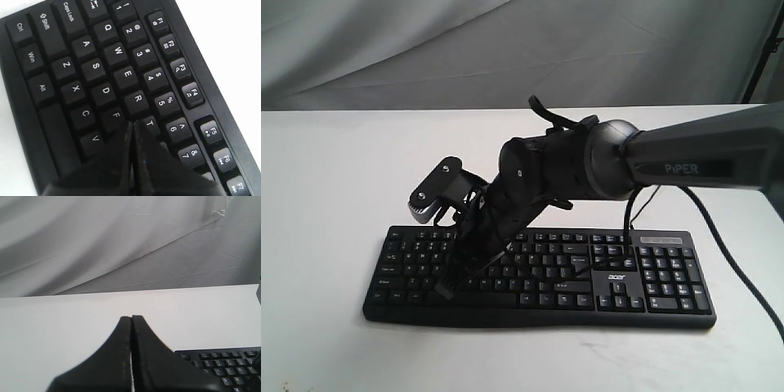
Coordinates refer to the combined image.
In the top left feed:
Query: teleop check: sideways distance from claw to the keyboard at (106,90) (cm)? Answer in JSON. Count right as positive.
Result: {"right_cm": -1.8}
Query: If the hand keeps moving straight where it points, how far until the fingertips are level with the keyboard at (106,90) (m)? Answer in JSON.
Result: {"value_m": 0.032}
